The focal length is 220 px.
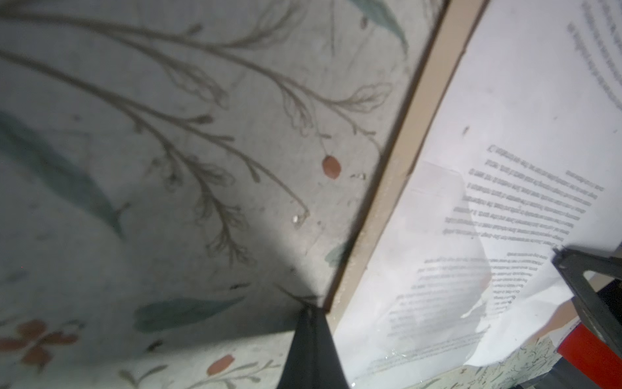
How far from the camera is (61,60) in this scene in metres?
0.040

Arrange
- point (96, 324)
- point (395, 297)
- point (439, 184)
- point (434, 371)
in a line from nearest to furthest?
point (96, 324)
point (439, 184)
point (395, 297)
point (434, 371)

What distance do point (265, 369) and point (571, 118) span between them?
17.9cm

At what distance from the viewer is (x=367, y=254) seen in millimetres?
92

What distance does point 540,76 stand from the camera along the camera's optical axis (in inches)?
3.38

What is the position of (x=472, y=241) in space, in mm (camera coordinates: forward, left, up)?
(116, -85, -23)

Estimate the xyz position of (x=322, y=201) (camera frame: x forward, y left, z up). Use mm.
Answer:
(74, -4, -2)

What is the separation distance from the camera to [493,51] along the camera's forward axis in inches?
2.90

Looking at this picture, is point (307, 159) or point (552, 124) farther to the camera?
point (552, 124)

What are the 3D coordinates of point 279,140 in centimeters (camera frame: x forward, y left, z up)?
(6.1, 0.9, 1.4)

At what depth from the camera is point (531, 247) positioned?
0.149 meters

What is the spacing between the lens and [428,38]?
6.5 centimetres

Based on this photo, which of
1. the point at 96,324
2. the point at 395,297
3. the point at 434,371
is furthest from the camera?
the point at 434,371

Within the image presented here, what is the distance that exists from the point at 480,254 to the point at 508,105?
7.8 centimetres

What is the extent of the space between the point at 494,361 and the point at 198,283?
35.2cm

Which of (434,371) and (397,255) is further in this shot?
(434,371)

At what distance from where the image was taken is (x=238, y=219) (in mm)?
65

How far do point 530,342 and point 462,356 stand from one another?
0.668 feet

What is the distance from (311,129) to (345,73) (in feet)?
0.054

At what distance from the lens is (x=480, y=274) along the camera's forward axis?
0.445ft

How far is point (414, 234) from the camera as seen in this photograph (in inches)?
3.81
